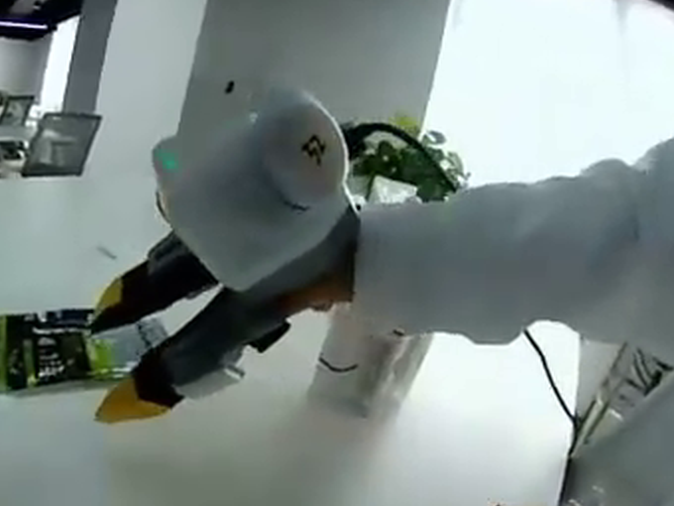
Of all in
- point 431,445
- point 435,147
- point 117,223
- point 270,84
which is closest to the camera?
point 431,445

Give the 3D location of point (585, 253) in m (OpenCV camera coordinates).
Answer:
(0.120, -0.005, 0.175)

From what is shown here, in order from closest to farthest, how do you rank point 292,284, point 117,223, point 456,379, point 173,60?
point 292,284 < point 456,379 < point 117,223 < point 173,60

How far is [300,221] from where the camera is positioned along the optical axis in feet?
0.519

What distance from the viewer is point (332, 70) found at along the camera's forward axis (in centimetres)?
297.0

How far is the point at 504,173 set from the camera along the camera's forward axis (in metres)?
2.475

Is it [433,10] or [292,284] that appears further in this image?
[433,10]

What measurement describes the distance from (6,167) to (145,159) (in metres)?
1.053

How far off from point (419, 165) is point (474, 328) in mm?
1008

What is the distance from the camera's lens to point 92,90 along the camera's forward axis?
7.740ft

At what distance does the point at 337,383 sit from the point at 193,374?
17.1 centimetres

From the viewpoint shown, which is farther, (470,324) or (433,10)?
(433,10)

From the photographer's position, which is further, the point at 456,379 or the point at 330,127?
the point at 456,379

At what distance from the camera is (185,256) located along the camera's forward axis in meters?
0.224

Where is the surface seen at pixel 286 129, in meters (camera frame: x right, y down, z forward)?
(-0.016, -0.043, 0.142)

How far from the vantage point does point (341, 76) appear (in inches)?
115.33

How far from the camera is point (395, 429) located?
1.077ft

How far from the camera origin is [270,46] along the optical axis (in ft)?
10.549

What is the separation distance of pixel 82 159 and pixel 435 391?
2.082 metres

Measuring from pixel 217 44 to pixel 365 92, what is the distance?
5.402 ft

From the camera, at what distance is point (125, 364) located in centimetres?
29.2

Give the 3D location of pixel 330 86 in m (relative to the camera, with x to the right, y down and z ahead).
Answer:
(-0.001, -1.252, 2.982)

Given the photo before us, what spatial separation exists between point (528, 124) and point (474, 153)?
42.4 cm
